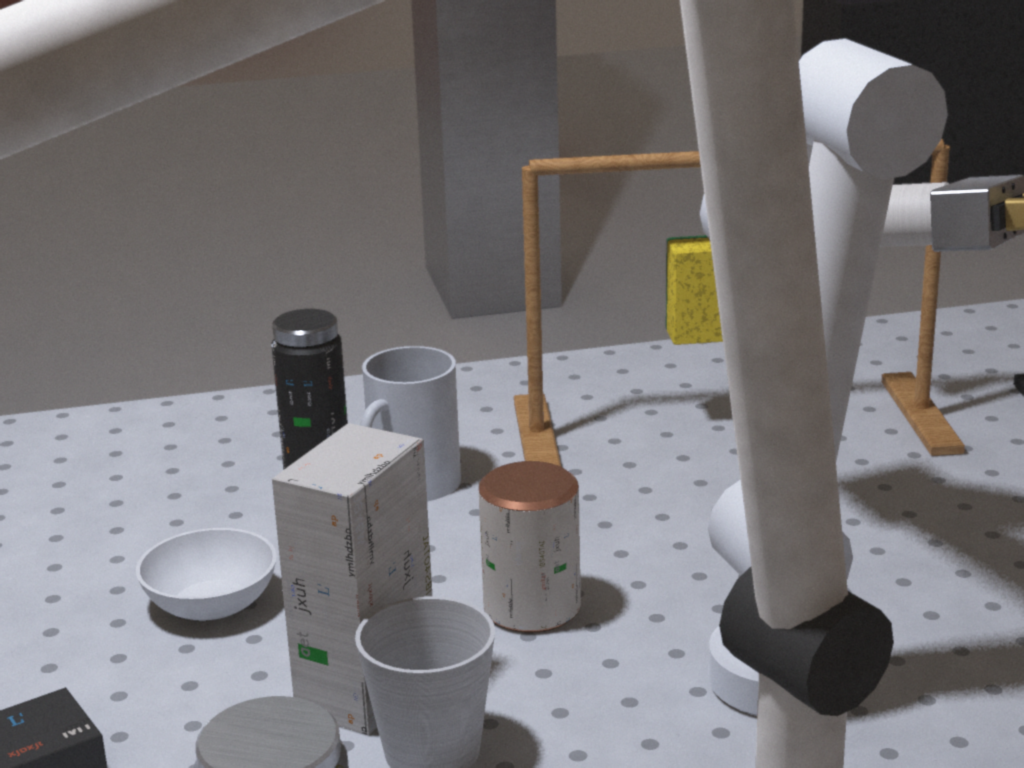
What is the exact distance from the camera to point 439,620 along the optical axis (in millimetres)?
1141

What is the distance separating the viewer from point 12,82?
625 mm

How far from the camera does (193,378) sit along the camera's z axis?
3.406 m

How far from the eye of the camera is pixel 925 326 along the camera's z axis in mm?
1536

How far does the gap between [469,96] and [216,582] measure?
2252mm

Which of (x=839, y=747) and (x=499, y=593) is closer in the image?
(x=839, y=747)

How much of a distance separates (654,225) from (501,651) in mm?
3003

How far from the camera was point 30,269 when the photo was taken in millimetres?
4015

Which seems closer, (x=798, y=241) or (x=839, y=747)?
(x=798, y=241)

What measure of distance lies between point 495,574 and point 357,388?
468mm

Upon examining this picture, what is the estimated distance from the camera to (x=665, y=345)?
175.3 cm

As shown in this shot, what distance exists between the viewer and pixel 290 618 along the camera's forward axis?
3.764 ft

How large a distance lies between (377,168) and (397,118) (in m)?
0.507

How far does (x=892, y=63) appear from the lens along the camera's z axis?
100.4 centimetres

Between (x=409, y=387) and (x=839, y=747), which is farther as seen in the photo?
(x=409, y=387)

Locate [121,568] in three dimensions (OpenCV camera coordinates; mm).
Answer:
(-315, 149, 1371)

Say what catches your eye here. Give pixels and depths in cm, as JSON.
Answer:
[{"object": "can", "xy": [530, 546], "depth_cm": 123.1}, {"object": "box", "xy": [348, 556], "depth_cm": 110.0}]

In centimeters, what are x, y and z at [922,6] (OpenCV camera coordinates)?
(100.0, -92.0, 414.6)
